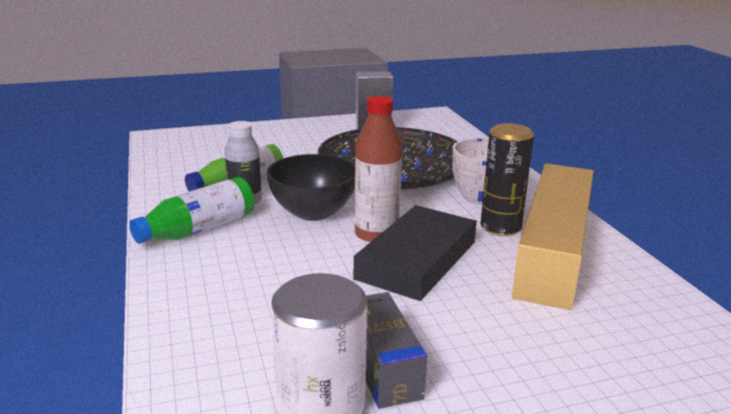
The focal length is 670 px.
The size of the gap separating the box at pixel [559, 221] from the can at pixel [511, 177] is 1.2cm.
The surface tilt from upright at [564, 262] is 0 degrees.
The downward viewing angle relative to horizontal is 26 degrees.
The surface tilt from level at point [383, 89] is 90 degrees.
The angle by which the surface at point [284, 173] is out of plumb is 16 degrees.
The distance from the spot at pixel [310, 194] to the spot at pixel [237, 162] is 12.9cm.
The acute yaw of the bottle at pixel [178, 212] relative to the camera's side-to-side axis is 44 degrees.
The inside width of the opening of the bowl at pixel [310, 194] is 11.1cm.
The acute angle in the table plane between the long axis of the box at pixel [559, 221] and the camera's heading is 19 degrees.
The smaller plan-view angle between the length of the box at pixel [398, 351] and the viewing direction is 17 degrees.
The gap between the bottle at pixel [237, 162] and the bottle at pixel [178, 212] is 0.7cm.
